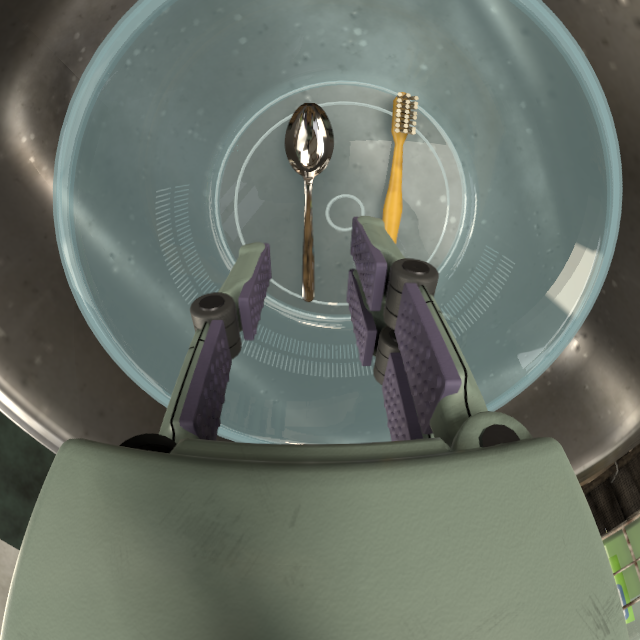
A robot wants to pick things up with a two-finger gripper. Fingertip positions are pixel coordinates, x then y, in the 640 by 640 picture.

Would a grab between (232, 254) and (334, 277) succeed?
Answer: No

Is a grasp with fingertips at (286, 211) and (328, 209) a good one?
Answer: Yes

